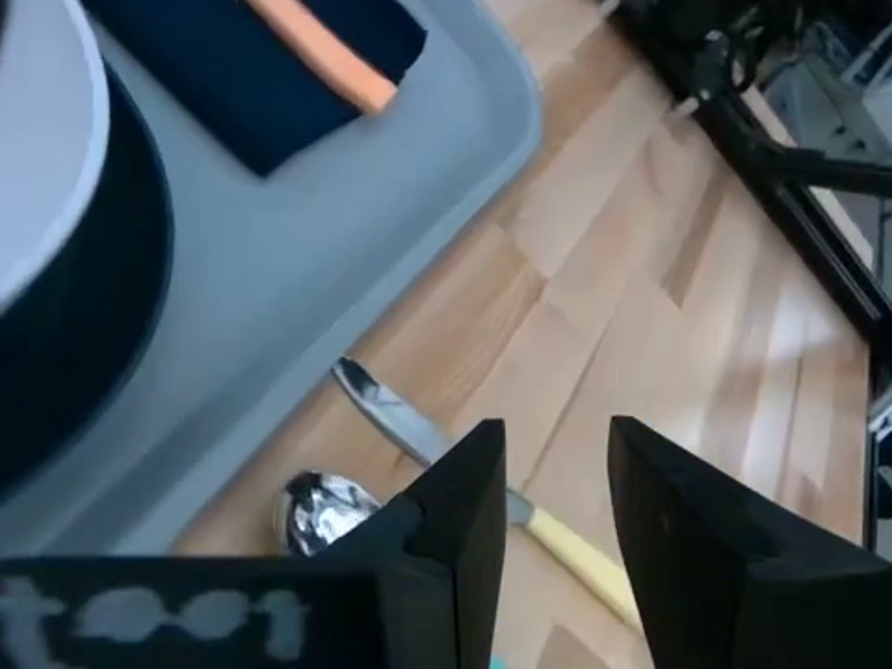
### Please say whether the dark round plate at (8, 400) lies to the right of the robot's hand.
No

### Please say whether the yellow-handled knife lies to the right of the robot's hand.
No

### Distance the end effector must still advance to draw level with the yellow-handled knife in centimeters?
12.1 centimetres

### How far ahead, along the approach direction, is the dark round plate from the gripper fingers in centimeters?
3.7 centimetres

